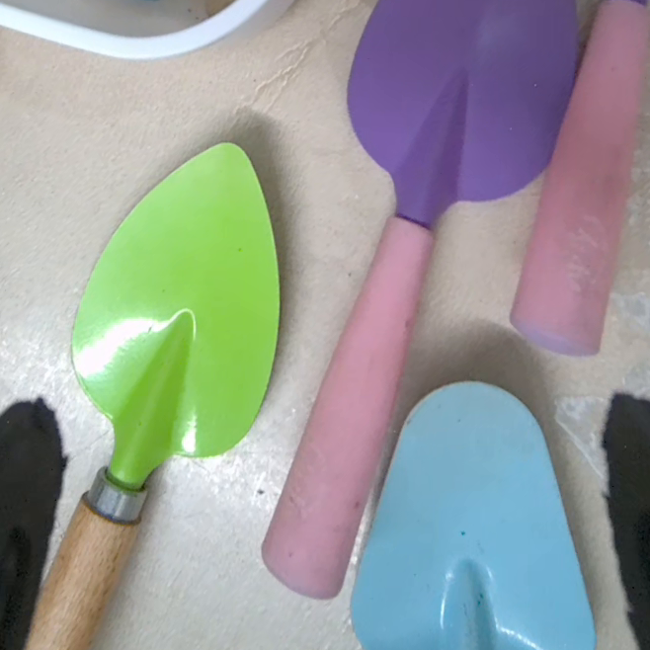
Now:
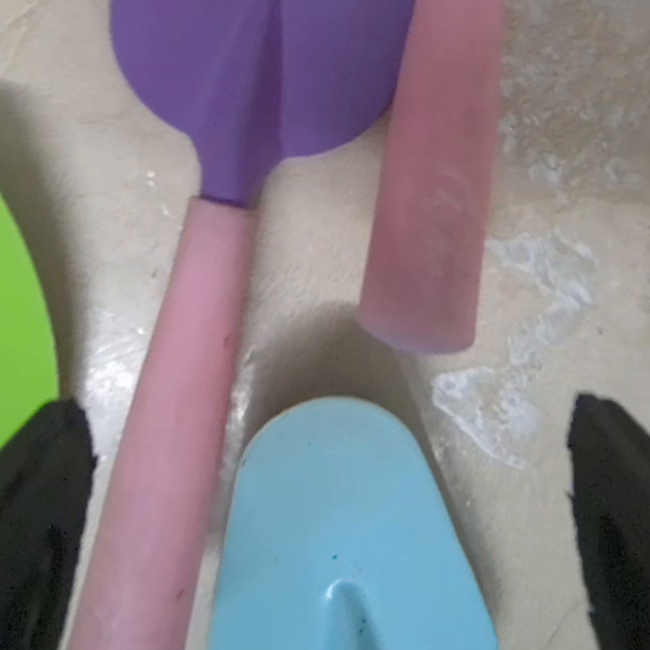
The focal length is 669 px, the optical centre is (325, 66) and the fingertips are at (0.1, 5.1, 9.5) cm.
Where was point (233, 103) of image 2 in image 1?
[428, 153]
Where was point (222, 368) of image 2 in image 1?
[402, 344]
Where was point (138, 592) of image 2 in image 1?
[330, 491]
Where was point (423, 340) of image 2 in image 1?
[561, 337]
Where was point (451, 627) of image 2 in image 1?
[557, 613]
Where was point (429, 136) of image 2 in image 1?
[576, 191]
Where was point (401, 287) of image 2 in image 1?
[546, 297]
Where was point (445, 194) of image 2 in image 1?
[586, 234]
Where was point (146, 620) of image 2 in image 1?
[333, 515]
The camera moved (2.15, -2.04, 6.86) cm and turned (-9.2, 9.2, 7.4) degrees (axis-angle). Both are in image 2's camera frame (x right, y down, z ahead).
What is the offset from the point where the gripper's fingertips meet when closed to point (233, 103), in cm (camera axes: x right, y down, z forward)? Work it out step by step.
Match in image 1: (428, 153)
Lens distortion: small
With the camera's turn undone = (428, 153) rotated by (9.2, -9.2, -7.4) degrees = (323, 38)
Disparity in x = 323 - 233 = 90 px
Pixels from centre = 323 - 325 = -2 px
Depth = (focal length × move right - pixels from centre × move ahead) / disparity = (669 × 2.15 - (-2) × 6.86) / 90 = (1438.35 - (-13.72)) / 90 = 1452.07 / 90 = 16.1 cm
Right of the camera = (x - centre x) × depth / focal length = (233 - 325) × 16.1 / 669 = -2.2 cm
Down from the camera = (y - centre y) × depth / focal length = (103 - 66) × 16.1 / 669 = 0.9 cm
From the fingertips = (right, down, depth) - fingertips = (-2.2, 0.9, 16.1) - (0.1, 5.1, 9.5) = (-2.3, -4.2, 6.6) cm
Between the fingers? no
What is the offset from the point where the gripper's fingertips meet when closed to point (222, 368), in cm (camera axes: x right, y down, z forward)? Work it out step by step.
Match in image 1: (402, 344)
Lens distortion: small
With the camera's turn undone = (402, 344) rotated by (9.2, -9.2, -7.4) degrees = (320, 219)
Disparity in y = 219 - 368 = -149 px
Pixels from centre = 219 - 66 = 153 px
Depth = (focal length × move down - pixels from centre × move ahead) / disparity = (669 × (-2.04) - 153 × 6.86) / (-149) = (-1364.76 - 1049.58) / (-149) = -2414.34 / (-149) = 16.2 cm
Right of the camera ≈ -2.5 cm
Down from the camera ≈ 6.8 cm
From the fingertips = (right, down, depth) - fingertips = (-2.5, 6.8, 16.2) - (0.1, 5.1, 9.5) = (-2.6, 1.7, 6.7) cm
Between the fingers? no
